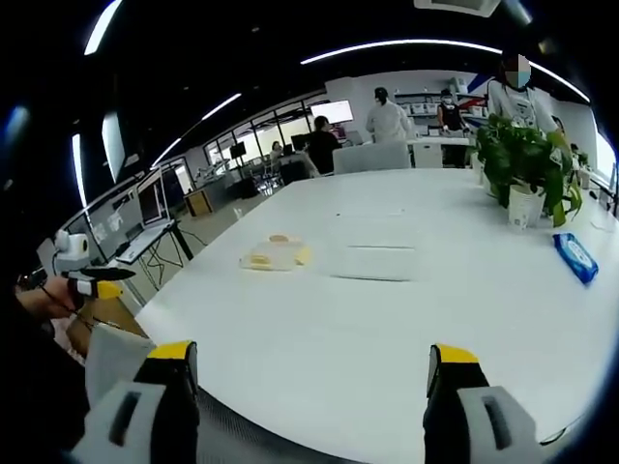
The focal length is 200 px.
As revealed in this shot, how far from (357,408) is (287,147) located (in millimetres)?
5382

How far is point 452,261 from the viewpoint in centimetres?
33.5

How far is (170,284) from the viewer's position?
0.56m

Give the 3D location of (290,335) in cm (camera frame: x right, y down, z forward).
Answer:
(-3.3, 13.9, 30.4)

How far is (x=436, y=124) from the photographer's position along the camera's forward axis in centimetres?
341.0

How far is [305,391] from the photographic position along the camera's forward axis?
0.22m

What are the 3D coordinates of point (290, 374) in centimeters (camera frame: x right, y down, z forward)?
(-2.9, 17.4, 24.3)

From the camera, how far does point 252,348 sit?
0.971 ft

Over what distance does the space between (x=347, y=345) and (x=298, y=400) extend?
10.5 centimetres

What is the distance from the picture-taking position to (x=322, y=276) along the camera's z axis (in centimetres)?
41.3

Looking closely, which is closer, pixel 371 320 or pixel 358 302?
pixel 371 320

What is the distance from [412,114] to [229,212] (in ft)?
15.97

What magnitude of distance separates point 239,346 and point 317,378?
0.495 ft

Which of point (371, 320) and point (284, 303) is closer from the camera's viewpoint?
point (371, 320)

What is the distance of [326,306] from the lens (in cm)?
34.1

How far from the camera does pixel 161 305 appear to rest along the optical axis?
467mm

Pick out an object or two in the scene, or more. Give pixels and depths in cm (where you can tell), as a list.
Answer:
- potted plant [522, 164]
- blue packet [575, 257]
- container [276, 253]: 51.6 cm
- computer stand [140, 240]: 69.8 cm

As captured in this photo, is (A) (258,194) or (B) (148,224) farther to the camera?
(A) (258,194)
